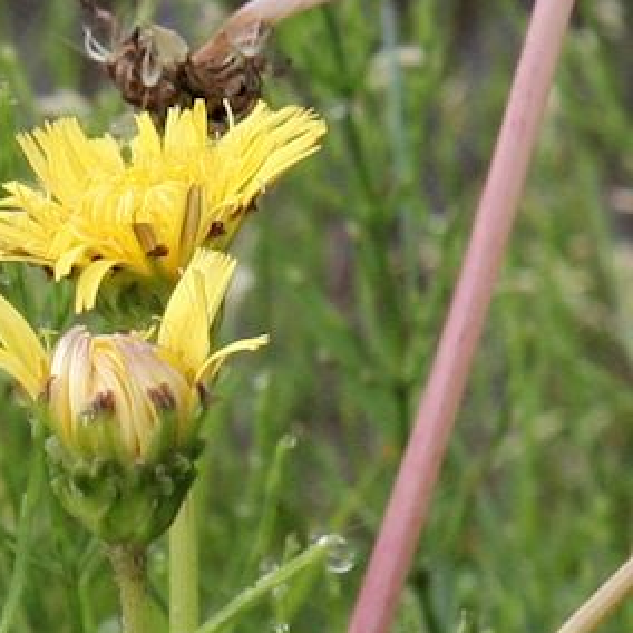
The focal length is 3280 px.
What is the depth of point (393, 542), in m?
0.31
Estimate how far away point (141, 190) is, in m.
0.30
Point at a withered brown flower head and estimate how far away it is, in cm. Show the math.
Pixel: (177, 65)
Endpoints: (85, 41), (261, 85)
Apparent size = √((261 − 85)² + (85 − 41)²) = 181 px
Physical size ≈ 1.8 cm
Depth = focal length × physical size / apparent size = 3280 × 1.8 / 181 = 32.6 cm
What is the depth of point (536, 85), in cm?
31.5
